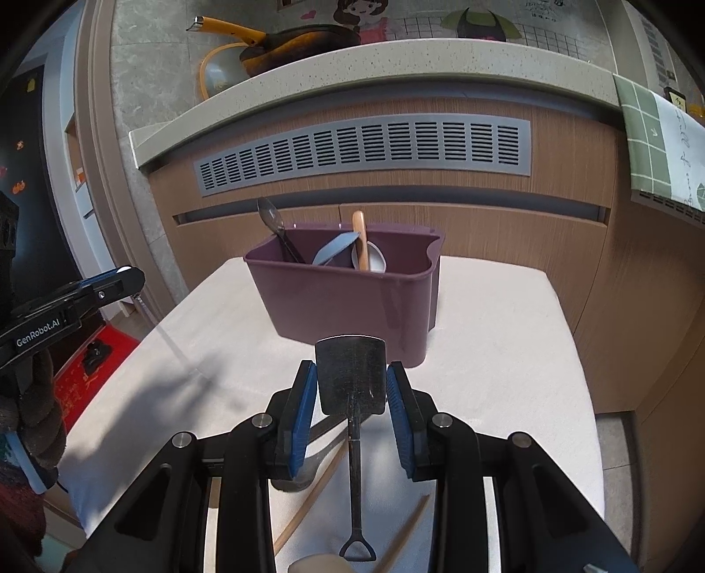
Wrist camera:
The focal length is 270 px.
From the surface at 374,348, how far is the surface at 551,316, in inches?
Looks like 11.0 inches.
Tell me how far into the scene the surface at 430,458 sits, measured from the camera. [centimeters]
Looks like 6.5 centimeters.
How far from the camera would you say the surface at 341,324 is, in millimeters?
Somewhere near 250 millimeters.
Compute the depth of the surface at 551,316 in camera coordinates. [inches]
Roughly 10.4 inches from the viewpoint.
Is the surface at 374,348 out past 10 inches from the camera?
nope
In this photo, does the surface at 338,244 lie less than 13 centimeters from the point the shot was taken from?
nope
